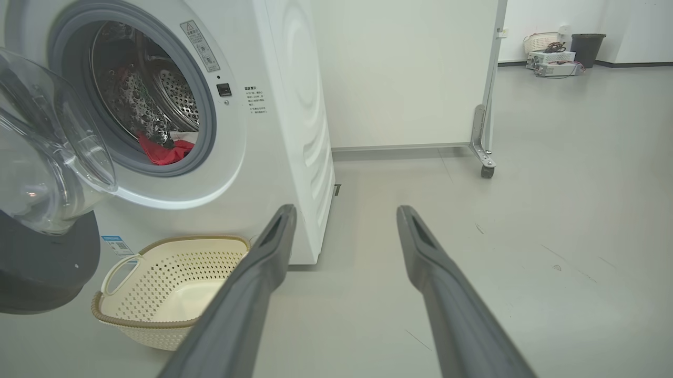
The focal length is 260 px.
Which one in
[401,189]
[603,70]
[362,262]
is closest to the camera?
[362,262]

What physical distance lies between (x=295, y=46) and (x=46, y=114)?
43.9 cm

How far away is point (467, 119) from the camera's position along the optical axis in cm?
100.3

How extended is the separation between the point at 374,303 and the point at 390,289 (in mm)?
56

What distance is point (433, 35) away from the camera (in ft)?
2.77

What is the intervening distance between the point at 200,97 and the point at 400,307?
57.9cm

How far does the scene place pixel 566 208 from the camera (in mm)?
772

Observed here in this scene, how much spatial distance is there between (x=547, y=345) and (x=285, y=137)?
621 millimetres

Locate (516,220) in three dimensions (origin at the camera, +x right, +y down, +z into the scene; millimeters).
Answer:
(533, 34, 760)

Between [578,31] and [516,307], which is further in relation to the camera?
[578,31]

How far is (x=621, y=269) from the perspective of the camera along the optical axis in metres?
0.58

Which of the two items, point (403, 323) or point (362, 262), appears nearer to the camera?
point (403, 323)

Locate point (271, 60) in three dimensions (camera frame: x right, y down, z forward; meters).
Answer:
(-0.106, -0.242, 0.422)

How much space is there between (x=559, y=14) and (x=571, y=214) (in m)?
2.61

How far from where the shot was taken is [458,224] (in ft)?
2.54

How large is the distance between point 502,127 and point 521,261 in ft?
3.25

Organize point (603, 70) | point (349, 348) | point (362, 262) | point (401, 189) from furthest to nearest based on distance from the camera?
1. point (603, 70)
2. point (401, 189)
3. point (362, 262)
4. point (349, 348)

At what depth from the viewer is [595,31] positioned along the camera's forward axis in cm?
219.1

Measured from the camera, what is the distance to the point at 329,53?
89.5 centimetres

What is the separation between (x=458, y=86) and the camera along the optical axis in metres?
0.93

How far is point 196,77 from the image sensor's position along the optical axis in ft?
1.46

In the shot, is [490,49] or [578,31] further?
[578,31]

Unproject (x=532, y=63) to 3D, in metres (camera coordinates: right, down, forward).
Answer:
(1.795, -1.330, 2.314)
